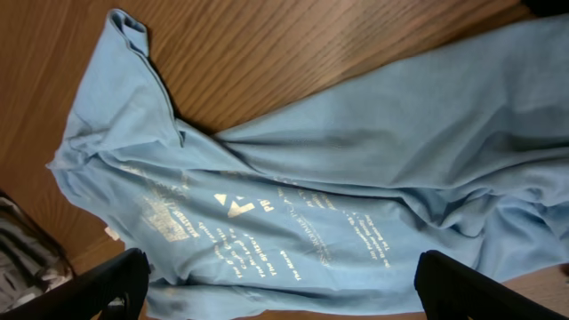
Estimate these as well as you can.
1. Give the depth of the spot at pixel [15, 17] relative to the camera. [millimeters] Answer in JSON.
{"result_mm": 335}
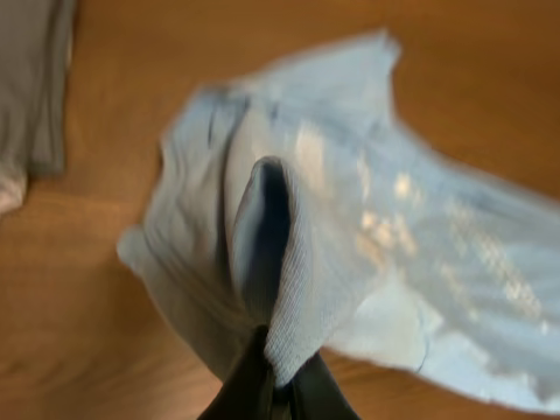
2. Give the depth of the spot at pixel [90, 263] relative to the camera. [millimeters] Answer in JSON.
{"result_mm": 383}
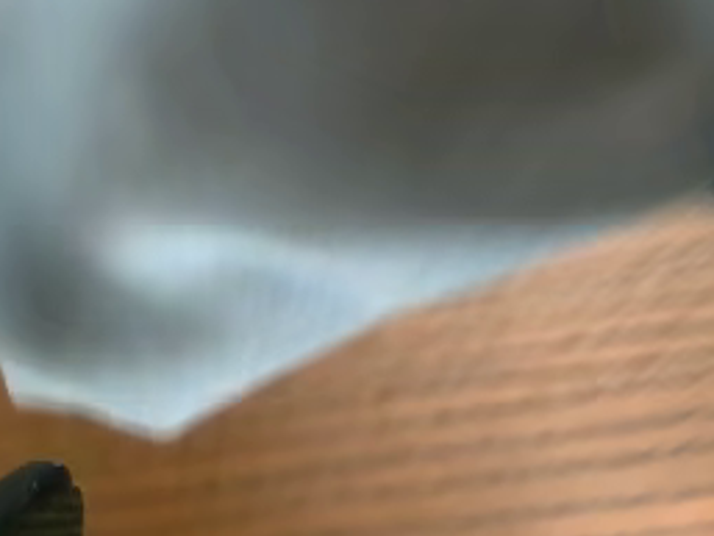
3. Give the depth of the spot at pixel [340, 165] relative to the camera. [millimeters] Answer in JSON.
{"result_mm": 113}
